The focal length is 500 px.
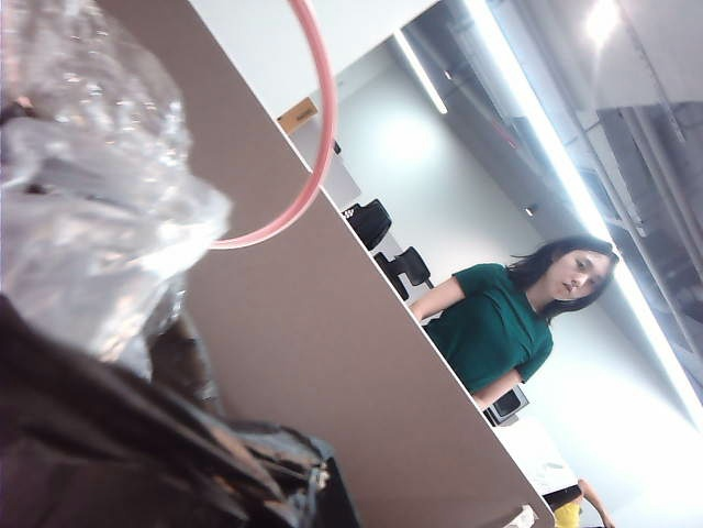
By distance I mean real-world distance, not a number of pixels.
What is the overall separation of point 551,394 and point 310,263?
4.766 metres

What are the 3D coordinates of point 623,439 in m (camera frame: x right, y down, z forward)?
(2.491, 1.660, 4.713)

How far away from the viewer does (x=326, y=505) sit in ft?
0.264

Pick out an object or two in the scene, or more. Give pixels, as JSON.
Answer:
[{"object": "ring lid", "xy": [331, 105]}]

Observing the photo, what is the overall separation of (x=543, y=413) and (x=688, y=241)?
6.546ft

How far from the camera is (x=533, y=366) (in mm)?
1588

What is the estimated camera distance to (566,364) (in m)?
4.959

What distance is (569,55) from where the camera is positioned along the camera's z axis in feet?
11.765

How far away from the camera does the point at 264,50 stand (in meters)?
1.965

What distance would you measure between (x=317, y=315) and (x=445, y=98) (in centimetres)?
569.0

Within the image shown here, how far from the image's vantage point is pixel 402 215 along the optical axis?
17.742 feet

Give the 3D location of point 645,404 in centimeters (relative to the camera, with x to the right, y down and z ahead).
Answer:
(277.4, 136.8, 484.7)

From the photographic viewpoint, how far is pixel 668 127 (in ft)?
12.762

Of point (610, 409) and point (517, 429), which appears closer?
point (517, 429)

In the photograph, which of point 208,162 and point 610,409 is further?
point 610,409

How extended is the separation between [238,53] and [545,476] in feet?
6.171

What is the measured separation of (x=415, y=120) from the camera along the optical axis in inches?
232.18

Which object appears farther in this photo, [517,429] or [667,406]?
[667,406]
